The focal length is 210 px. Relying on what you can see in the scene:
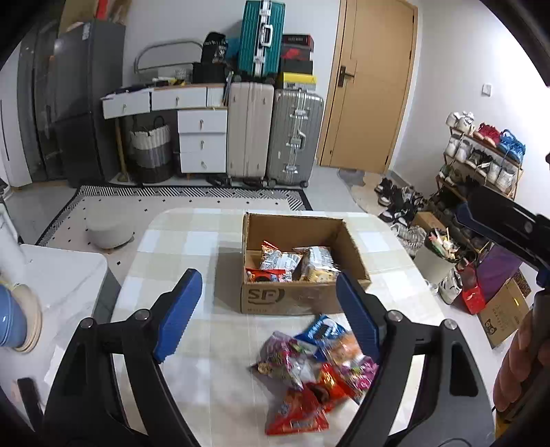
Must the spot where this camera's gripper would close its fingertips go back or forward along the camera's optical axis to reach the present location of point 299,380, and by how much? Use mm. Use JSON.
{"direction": "forward", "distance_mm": 132}

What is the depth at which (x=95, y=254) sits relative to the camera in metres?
0.549

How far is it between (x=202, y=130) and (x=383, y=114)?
2324 mm

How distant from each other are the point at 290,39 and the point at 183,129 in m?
1.314

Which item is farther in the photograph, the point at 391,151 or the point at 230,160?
the point at 391,151

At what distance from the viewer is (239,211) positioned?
0.683 metres

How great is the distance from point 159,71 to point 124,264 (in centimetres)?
169.7

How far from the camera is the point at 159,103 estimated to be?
1.368 metres

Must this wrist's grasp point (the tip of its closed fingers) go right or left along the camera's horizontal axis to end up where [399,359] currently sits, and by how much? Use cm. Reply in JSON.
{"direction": "right", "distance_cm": 4.4}

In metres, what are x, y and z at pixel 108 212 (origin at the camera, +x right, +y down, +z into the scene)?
(-1.245, -0.019, 1.261)

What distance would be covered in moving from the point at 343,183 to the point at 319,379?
230.3 centimetres

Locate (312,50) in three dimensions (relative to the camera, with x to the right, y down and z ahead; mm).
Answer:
(378, -1520, 1481)

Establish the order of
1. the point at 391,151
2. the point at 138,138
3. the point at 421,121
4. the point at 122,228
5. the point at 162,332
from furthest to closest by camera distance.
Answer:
1. the point at 391,151
2. the point at 421,121
3. the point at 138,138
4. the point at 122,228
5. the point at 162,332

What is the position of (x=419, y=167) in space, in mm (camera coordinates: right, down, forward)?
(1961, -633, 2237)

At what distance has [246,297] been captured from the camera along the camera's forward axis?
0.351 metres

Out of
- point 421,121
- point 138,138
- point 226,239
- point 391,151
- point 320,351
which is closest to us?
point 320,351

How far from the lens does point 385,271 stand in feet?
1.737

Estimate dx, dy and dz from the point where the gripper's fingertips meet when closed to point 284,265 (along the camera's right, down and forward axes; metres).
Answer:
(0.030, 0.075, 0.323)

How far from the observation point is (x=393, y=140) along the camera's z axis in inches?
102.13

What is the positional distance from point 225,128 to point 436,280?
1.957 meters

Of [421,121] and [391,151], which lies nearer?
[421,121]

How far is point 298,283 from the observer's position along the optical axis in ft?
1.096

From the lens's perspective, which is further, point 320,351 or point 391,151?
point 391,151

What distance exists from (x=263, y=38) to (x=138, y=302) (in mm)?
1868

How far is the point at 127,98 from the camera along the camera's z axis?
124.1 cm

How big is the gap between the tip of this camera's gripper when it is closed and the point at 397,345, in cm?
8.9

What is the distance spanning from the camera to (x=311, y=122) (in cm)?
165.3
